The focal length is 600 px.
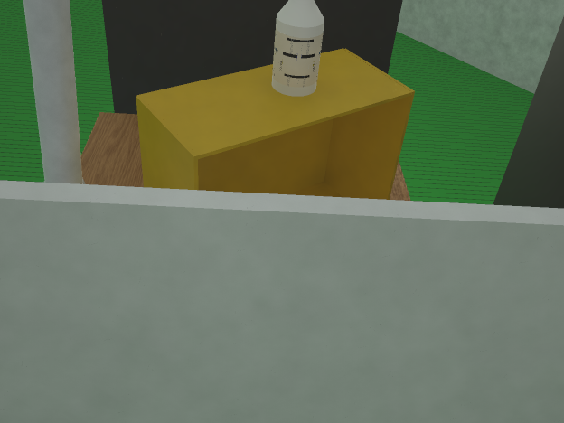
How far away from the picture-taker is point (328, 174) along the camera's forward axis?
1.184 m

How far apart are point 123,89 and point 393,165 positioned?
79.4 cm

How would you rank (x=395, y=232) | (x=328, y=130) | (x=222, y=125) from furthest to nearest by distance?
(x=328, y=130)
(x=222, y=125)
(x=395, y=232)

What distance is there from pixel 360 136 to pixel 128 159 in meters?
0.474

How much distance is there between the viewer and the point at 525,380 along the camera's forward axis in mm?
550

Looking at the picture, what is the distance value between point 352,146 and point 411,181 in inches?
70.28

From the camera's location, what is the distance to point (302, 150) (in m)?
1.115

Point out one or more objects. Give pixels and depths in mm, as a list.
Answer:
- bottle (297, 43): 835 mm

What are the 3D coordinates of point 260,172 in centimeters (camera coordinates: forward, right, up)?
(108.3, -3.8, 7.1)

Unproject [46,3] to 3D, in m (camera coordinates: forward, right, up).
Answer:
(0.692, -0.268, 0.237)

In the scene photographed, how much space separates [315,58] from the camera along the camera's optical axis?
861mm

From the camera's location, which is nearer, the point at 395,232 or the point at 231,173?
the point at 395,232

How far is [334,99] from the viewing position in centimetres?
88.7

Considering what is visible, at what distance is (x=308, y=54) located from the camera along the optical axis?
84.8 centimetres

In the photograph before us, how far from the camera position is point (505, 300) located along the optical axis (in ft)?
1.576

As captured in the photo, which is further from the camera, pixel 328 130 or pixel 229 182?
pixel 328 130

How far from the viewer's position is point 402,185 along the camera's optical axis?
4.009 feet

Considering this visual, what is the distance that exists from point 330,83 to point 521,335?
531 millimetres
